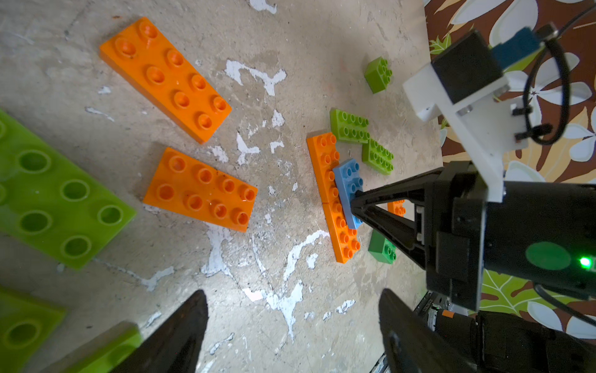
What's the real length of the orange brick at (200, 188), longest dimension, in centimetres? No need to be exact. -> 6 cm
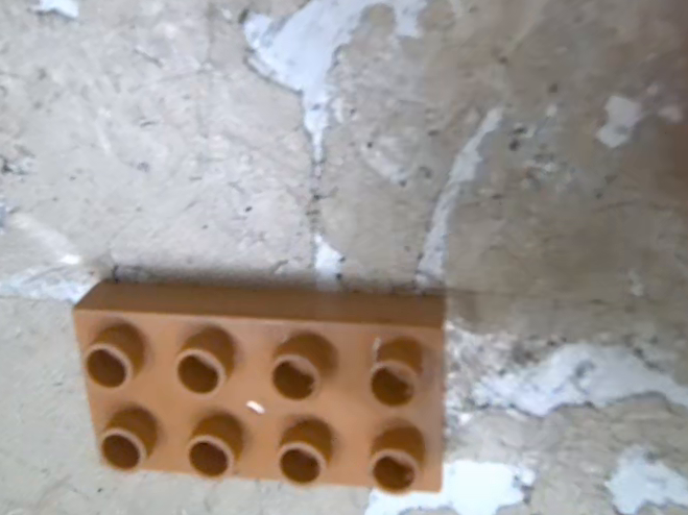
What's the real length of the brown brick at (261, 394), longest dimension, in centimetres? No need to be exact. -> 6 cm
